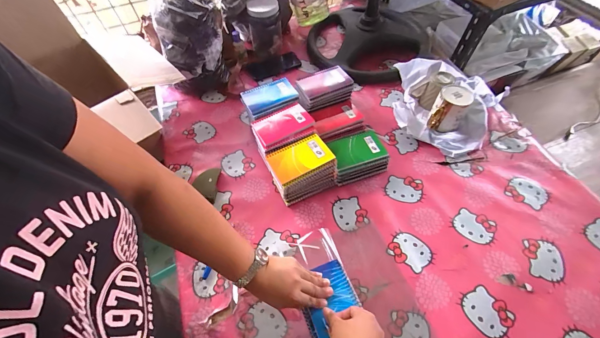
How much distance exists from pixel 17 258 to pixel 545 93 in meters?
1.549

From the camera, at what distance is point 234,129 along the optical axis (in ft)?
2.524

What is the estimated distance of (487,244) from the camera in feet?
1.885

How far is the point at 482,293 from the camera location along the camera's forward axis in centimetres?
52.2

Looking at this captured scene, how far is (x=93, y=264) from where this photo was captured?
0.218m

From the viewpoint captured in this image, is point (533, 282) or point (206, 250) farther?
point (533, 282)

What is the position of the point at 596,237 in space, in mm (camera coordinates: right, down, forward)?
(598, 137, 567)

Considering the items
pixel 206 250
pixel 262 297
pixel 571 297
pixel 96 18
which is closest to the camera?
pixel 206 250

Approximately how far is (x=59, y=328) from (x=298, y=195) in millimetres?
477

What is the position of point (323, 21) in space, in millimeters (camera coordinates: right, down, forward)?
(88, -544, 1033)

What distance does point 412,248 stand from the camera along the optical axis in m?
0.576

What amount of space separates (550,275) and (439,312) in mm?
231

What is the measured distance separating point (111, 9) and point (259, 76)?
484 mm

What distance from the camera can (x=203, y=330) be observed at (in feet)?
1.670

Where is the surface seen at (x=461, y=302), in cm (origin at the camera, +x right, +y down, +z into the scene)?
(29.6, 24.5, 51.6)

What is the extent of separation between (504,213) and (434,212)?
0.485 feet

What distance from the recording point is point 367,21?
0.888m

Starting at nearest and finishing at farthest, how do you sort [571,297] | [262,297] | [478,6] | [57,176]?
1. [57,176]
2. [262,297]
3. [571,297]
4. [478,6]

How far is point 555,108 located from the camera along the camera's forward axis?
1129 mm

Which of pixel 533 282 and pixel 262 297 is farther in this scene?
pixel 533 282

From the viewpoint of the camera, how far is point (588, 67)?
1.158m

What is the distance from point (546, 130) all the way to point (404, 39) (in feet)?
2.410

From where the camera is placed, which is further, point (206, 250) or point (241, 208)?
point (241, 208)
